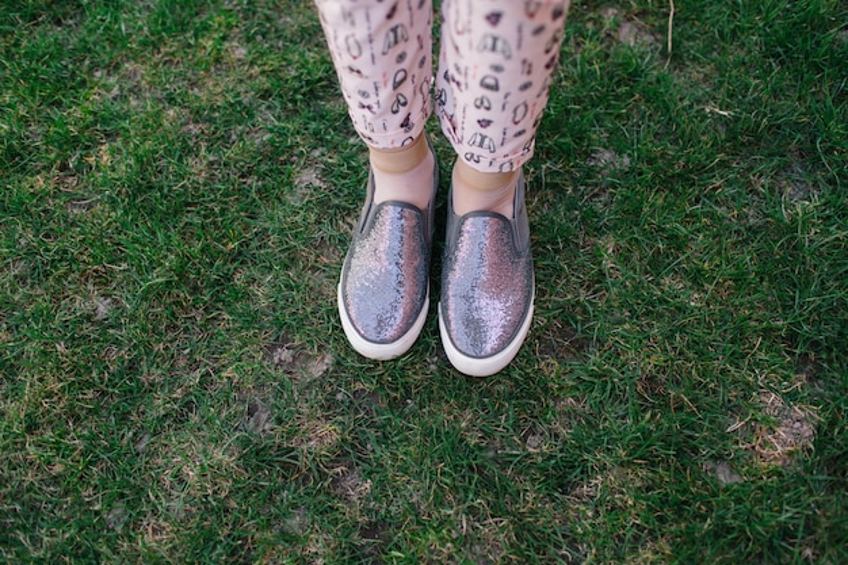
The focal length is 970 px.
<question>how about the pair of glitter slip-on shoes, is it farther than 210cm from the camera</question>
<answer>no</answer>
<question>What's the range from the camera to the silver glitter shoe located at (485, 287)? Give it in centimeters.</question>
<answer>roughly 99.7cm</answer>
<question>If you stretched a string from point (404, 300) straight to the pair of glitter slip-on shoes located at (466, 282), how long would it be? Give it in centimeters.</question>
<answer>roughly 6.7cm</answer>
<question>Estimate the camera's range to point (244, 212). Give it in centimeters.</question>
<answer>roughly 112.7cm</answer>
